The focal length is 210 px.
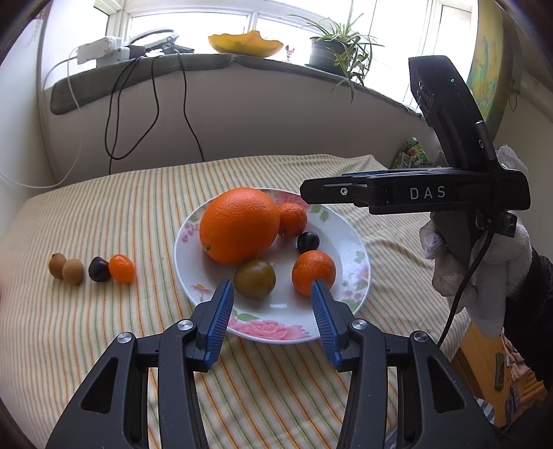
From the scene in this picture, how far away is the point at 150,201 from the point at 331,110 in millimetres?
513

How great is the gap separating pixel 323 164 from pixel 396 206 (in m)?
0.33

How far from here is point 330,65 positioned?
0.45 metres

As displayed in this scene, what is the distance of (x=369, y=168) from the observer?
440 mm

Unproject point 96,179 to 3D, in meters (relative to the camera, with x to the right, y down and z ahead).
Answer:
(-0.295, -0.084, 0.258)

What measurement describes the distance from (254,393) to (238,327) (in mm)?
54

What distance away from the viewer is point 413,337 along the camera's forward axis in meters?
0.06

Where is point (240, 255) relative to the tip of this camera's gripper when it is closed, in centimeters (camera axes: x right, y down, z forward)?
(-2.5, -1.4, 3.6)

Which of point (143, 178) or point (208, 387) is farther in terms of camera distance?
point (143, 178)

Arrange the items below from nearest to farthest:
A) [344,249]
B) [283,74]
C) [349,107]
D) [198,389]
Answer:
[198,389]
[344,249]
[283,74]
[349,107]

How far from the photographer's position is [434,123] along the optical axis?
0.11 meters

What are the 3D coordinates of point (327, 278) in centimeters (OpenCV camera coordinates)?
(4.3, 3.9, 16.2)

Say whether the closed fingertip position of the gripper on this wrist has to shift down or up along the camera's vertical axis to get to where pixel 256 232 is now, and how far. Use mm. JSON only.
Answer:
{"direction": "up", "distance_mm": 32}

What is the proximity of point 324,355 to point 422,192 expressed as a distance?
137 mm

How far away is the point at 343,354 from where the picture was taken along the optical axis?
66 mm

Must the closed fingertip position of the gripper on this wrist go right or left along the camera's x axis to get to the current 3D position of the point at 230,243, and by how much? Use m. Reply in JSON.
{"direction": "left", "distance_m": 0.032}

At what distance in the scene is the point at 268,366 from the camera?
5.27 inches

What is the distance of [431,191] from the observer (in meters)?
0.08

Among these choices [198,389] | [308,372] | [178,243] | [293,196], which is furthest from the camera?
[293,196]

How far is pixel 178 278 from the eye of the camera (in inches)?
5.65

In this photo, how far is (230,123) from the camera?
43.8cm

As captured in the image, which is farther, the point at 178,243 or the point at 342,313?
the point at 178,243

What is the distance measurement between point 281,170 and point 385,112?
1.724 feet

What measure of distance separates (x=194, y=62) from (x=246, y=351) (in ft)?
1.56

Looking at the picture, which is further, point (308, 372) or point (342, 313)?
point (308, 372)

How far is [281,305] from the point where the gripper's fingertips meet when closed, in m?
0.05

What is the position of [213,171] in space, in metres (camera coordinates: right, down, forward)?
(-0.093, -0.092, 0.318)
